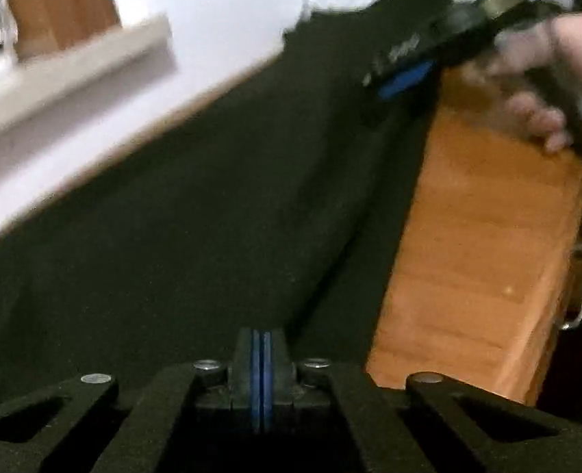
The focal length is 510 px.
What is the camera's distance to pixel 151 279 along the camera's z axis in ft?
0.899

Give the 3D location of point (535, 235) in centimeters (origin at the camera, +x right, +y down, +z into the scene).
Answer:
(13.3, 0.0, 25.6)

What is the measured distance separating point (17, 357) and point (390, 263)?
0.645 feet

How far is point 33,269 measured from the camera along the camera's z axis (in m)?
0.289

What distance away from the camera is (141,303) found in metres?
0.259

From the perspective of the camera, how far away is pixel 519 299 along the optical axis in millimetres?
223

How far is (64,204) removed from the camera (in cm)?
35.6

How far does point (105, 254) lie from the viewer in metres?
0.296

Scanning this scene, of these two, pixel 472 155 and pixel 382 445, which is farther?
pixel 472 155

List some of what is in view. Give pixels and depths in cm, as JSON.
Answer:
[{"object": "dark garment", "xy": [142, 242], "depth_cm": 30.2}]

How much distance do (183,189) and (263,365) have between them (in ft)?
0.812

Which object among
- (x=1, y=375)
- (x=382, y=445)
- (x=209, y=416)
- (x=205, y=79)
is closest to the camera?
(x=382, y=445)

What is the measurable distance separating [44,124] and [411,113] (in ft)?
1.088

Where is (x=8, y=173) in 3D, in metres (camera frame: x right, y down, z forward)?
(-0.258, -0.056, 0.417)

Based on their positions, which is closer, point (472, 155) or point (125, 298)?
point (125, 298)

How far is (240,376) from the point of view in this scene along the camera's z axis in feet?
0.363

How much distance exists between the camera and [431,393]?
8.8cm

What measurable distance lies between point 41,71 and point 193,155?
16.4 cm
